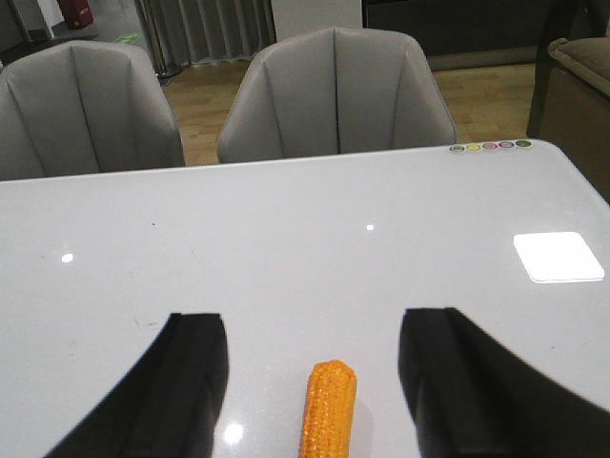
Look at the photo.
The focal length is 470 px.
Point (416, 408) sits 0.10 m from the camera.
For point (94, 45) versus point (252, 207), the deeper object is point (94, 45).
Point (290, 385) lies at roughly 0.48 m from the camera.
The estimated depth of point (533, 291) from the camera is 0.55 m.
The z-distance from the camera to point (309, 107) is 1.01 m.
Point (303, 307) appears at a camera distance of 0.57 m.
